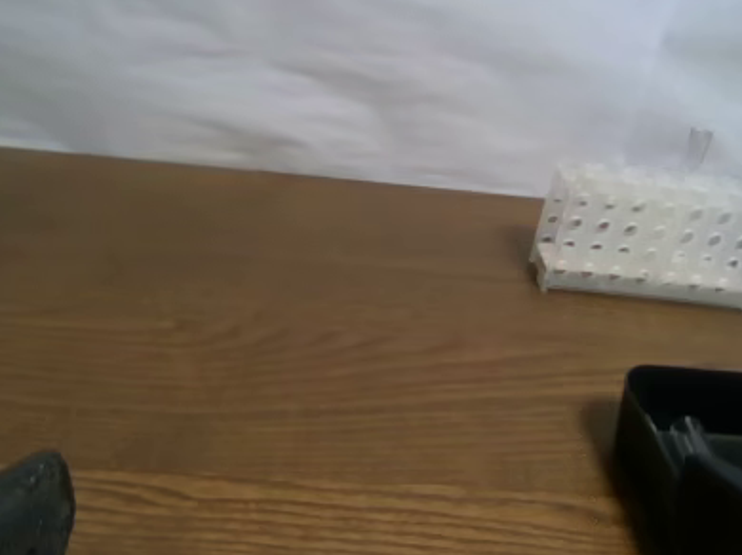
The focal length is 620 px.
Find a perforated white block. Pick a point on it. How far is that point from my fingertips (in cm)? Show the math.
Where the fingertips would meet: pixel (370, 491), depth ~ 9.7 cm
Perforated white block: pixel (657, 234), depth ~ 46.7 cm
Forward = object depth - fingertip depth = 46.7 - 9.7 = 37.0 cm
Right of the fingertips ~ 21.9 cm
Down from the fingertips ~ -5.8 cm
Total distance = sqrt(forward**2 + right**2 + down**2) = sqrt(37.0**2 + 21.9**2 + (-5.8)**2) = 43.4 cm
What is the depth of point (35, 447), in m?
0.305
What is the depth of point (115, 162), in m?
0.607
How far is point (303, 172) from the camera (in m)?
0.634
